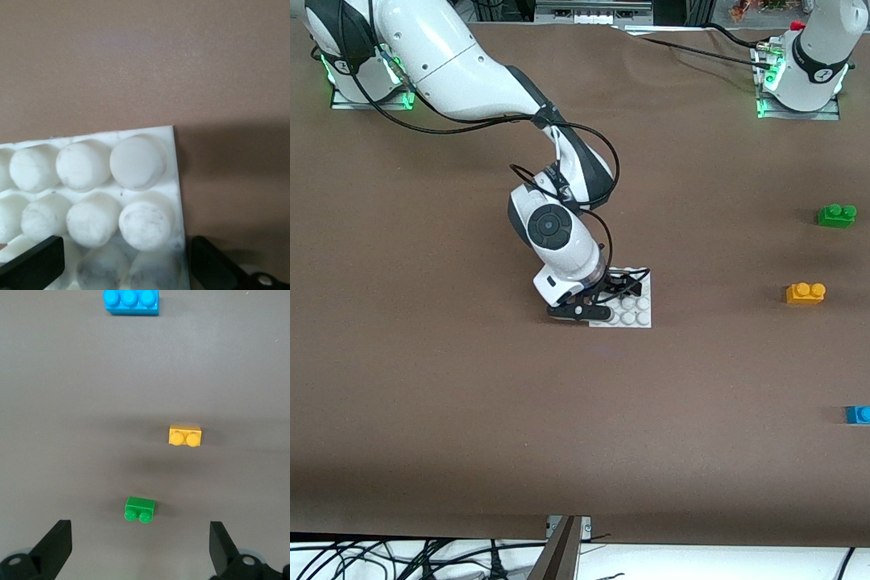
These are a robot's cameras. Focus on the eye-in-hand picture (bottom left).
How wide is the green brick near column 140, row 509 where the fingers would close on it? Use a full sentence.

The green brick near column 140, row 509 has a width of 2.5 in.

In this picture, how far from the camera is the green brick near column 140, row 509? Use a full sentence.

Judging by eye, the green brick near column 140, row 509 is 20.2 in from the camera.

